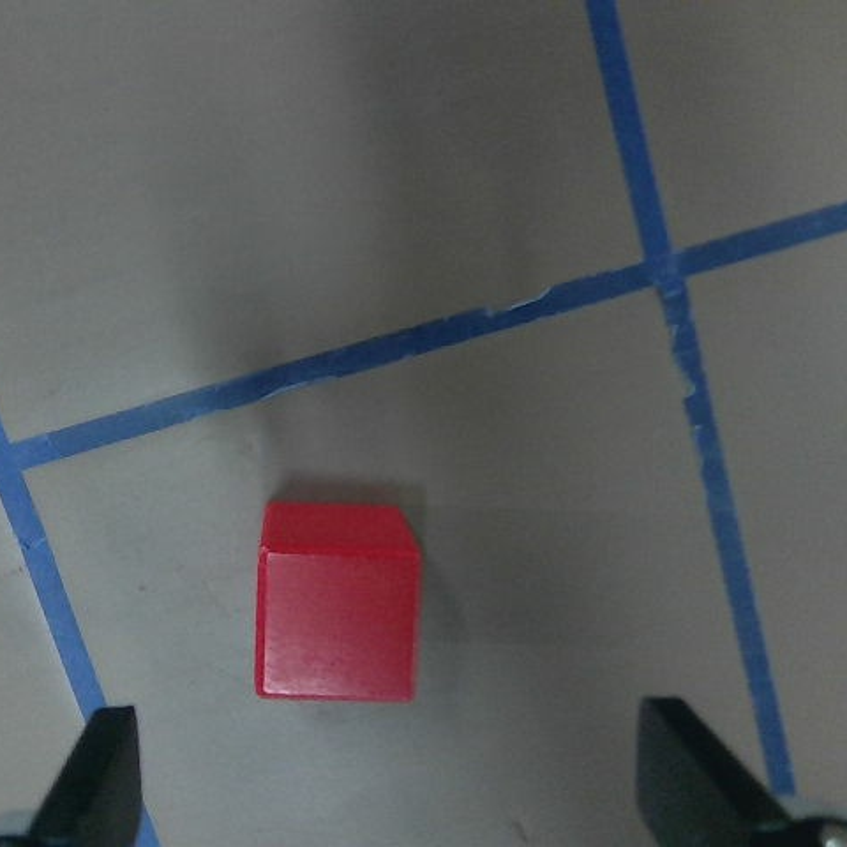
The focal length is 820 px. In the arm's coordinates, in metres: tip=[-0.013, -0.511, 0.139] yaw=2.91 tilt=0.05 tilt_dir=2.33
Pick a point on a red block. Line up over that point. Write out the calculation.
Red block: at (339, 600)
Where the gripper would land: (353, 589)
Gap right in the picture ≈ -0.003 m
Gap up in the picture ≈ -0.003 m
Picture right, in the arm's axes = (cos(yaw), sin(yaw)) = (cos(2.91), sin(2.91)) = (-0.973, 0.230)
Picture up, in the arm's axes = (-sin(yaw), cos(yaw)) = (-0.230, -0.973)
Move = gap right × picture right + gap up × picture up = -0.003 × (-0.973, 0.230) + (-0.003) × (-0.230, -0.973) = (0.004, 0.002) m
Target = tip + move = (-0.013, -0.511) + (0.004, 0.002) = (-0.009, -0.509) m
Length of the move = √(0.004² + 0.002²) = 0.004 m
Lined up already (within 0.02 m)? 0.004 < 0.02, so yes
